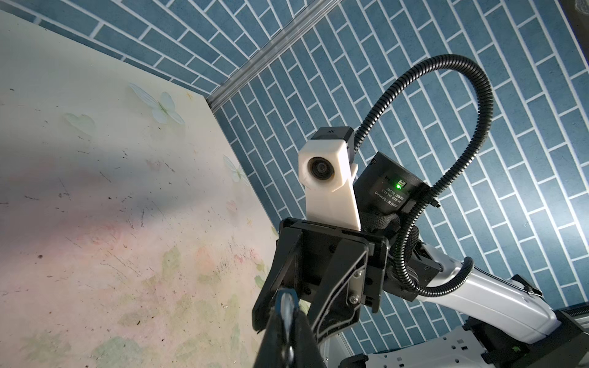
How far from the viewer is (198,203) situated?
0.421 meters

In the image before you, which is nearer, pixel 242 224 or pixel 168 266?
pixel 168 266

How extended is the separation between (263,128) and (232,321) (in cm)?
53.5

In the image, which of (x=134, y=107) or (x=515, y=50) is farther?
(x=515, y=50)

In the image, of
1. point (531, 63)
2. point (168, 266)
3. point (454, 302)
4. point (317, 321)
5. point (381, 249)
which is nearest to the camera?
point (317, 321)

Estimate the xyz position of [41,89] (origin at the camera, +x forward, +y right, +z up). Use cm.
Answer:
(26.7, -31.6, 13.6)

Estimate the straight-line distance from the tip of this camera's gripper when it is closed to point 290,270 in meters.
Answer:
0.052

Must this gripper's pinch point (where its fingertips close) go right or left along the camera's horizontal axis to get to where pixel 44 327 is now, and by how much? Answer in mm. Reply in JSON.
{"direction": "left", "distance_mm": 217}

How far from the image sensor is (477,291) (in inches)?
10.19

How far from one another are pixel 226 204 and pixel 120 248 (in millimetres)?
253

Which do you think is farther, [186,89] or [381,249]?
[186,89]

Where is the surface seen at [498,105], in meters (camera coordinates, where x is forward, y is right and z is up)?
(0.518, 0.532, 0.226)

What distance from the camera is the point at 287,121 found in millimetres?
668

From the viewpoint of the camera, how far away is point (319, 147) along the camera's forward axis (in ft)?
0.433

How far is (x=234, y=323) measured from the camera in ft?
1.206

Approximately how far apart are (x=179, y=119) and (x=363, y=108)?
49.6cm

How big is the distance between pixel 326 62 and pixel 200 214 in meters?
0.531

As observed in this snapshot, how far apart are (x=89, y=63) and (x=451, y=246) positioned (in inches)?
36.42

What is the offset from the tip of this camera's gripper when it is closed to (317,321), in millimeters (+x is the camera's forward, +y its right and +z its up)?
(39, 21, -21)

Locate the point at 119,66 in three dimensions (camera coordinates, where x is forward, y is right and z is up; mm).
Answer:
(399, -322, 243)

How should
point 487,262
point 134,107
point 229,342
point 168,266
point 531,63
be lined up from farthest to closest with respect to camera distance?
1. point 487,262
2. point 531,63
3. point 134,107
4. point 229,342
5. point 168,266

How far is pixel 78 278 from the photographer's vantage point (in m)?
0.218

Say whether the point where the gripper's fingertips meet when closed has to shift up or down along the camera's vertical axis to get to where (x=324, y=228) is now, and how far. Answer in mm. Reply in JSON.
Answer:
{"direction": "up", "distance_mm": 31}

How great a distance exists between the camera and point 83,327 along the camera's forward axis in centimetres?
20.5

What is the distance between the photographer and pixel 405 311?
685mm

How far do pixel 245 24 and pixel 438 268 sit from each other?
0.608 m

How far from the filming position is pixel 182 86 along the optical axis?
57.0cm
